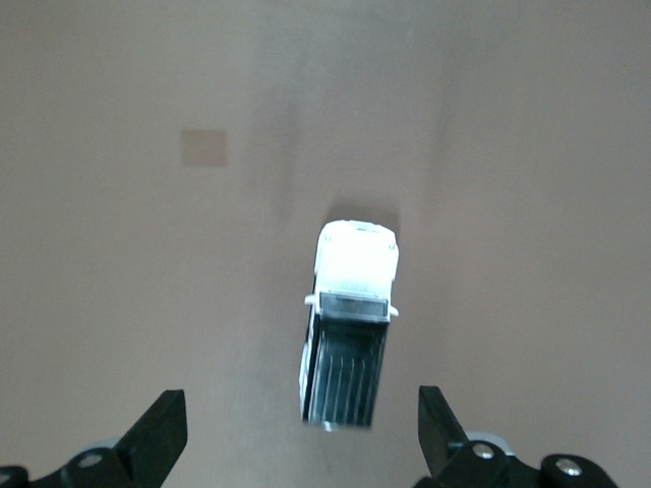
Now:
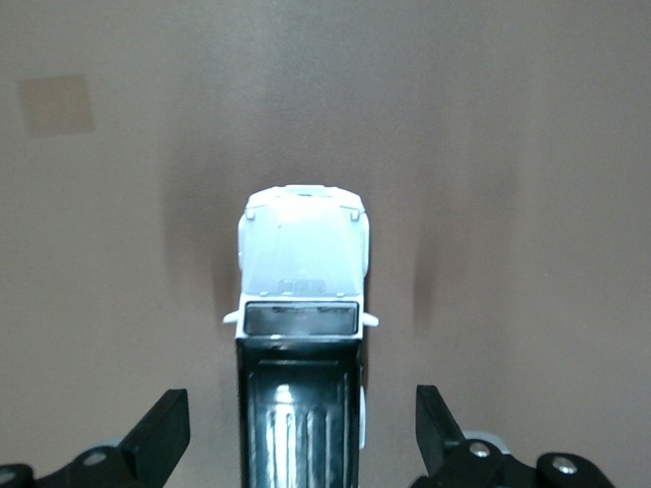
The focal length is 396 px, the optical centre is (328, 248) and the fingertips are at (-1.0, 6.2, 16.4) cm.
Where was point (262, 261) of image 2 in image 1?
[332, 267]
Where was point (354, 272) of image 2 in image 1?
[387, 280]
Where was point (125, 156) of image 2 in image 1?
[244, 186]
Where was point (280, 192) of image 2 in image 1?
[345, 224]
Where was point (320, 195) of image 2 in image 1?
[371, 230]
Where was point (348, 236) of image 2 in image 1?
[386, 257]
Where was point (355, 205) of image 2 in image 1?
[392, 239]
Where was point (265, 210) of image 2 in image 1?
[339, 238]
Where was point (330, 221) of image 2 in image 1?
[375, 246]
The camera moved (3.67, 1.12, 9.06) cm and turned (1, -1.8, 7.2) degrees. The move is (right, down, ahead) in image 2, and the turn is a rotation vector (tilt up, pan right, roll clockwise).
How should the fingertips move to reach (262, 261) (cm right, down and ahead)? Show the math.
In image 1: (332, 267)
Lens distortion: small
Corrected for the turn = (332, 267) rotated by (-1, 1.8, -7.2) degrees = (347, 273)
Shift in x = 347 − 262 = 85 px
Pixels from centre = 347 − 328 = 19 px
Depth = (focal length × move right − pixels from centre × move ahead) ÷ shift = (396 × 3.67 − 19 × 9.06) ÷ 85 = (1453.32 − 172.14) ÷ 85 = 1281.18 ÷ 85 = 15.1 cm
Right of the camera = (x − centre x) × depth ÷ focal length = (262 − 328) × 15.1 ÷ 396 = -2.5 cm
Down from the camera = (y − centre y) × depth ÷ focal length = (261 − 248) × 15.1 ÷ 396 = 0.5 cm
From the fingertips = (right, down, depth) − fingertips = (-2.5, 0.5, 15.1) − (-1.0, 6.2, 16.4) = (-1.5, -5.7, -1.3) cm
Would the fingertips close on that exact spot? no
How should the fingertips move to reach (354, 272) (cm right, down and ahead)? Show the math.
In image 1: (387, 280)
Lens distortion: small
Corrected for the turn = (387, 280) rotated by (-1, 1.8, -7.2) degrees = (404, 279)
Shift in x = 404 − 354 = 50 px
Pixels from centre = 404 − 328 = 76 px
Depth = (focal length × move right − pixels from centre × move ahead) ÷ shift = (396 × 3.67 − 76 × 9.06) ÷ 50 = (1453.32 − 688.56) ÷ 50 = 764.76 ÷ 50 = 15.3 cm
Right of the camera = (x − centre x) × depth ÷ focal length = (354 − 328) × 15.3 ÷ 396 = 1.0 cm
Down from the camera = (y − centre y) × depth ÷ focal length = (272 − 248) × 15.3 ÷ 396 = 0.9 cm
From the fingertips = (right, down, depth) − fingertips = (1.0, 0.9, 15.3) − (-1.0, 6.2, 16.4) = (2.0, -5.3, -1.1) cm
Would the fingertips close on that exact spot? no
